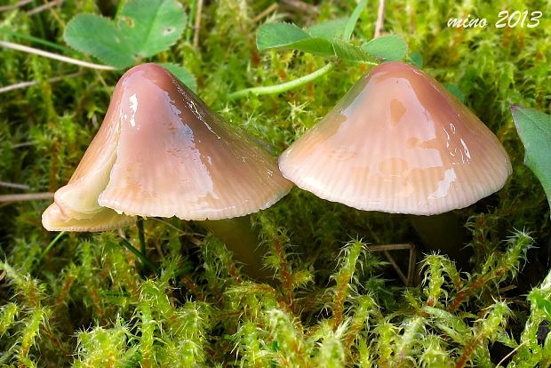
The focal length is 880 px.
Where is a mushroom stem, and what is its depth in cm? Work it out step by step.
Pixel: (242, 244)
Edges: (220, 220), (272, 281)
Size in pixels = √((272 - 220)² + (281 - 220)²) = 80 px
True size ≈ 1.1 cm
Depth = focal length · true size / size in pixels = 880 · 1.1 / 80 = 12.1 cm
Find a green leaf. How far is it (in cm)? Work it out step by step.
Pixel: (99, 40)
Edges: (68, 22), (133, 60)
Size in pixels = √((133 - 68)² + (60 - 22)²) = 75 px
True size ≈ 1.2 cm
Depth = focal length · true size / size in pixels = 880 · 1.2 / 75 = 14.1 cm
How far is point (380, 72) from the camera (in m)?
0.112
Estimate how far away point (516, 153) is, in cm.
13.0
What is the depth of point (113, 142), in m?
0.111
